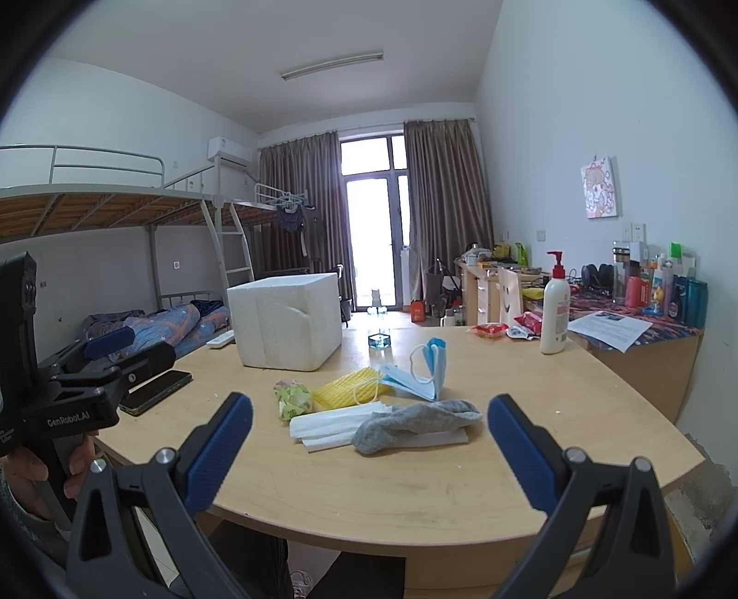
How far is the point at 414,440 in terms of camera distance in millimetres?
277

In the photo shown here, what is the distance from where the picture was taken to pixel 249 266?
2.154 meters

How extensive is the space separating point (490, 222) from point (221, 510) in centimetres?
388.0

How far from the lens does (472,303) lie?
2.572 meters

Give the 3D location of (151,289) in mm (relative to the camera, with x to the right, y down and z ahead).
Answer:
(-2121, -240, 2139)

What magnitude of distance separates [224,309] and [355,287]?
2357 millimetres

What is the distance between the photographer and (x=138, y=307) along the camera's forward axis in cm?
198.7

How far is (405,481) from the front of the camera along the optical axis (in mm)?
231

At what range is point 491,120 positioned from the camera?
249.2 cm

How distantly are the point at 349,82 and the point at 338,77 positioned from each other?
7.59 inches

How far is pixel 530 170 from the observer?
71.82 inches

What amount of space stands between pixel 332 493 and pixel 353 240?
3.970 m

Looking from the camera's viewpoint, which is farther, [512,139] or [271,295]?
[512,139]

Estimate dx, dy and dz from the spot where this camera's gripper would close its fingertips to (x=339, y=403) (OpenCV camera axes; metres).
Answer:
(-0.041, 0.083, 0.235)

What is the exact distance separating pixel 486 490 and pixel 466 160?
156.55 inches

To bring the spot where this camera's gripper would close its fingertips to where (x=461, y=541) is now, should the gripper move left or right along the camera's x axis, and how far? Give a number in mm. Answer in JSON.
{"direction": "right", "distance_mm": 69}

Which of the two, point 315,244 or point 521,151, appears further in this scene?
point 315,244

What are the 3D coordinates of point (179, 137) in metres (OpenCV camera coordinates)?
(-2.173, -2.014, 2.201)

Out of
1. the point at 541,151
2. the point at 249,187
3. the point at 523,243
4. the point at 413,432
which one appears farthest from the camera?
the point at 249,187

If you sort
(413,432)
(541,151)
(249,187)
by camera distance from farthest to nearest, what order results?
(249,187) > (541,151) > (413,432)

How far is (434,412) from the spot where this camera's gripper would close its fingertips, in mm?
163

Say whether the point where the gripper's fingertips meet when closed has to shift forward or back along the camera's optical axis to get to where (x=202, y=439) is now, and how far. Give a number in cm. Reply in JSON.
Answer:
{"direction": "back", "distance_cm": 5.7}

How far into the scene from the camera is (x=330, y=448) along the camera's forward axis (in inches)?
11.41

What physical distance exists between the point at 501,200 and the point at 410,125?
1.705 meters

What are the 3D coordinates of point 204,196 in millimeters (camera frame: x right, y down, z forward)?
(-1224, -874, 1708)

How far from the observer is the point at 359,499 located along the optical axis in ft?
0.699

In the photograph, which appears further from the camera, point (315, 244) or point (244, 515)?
point (315, 244)
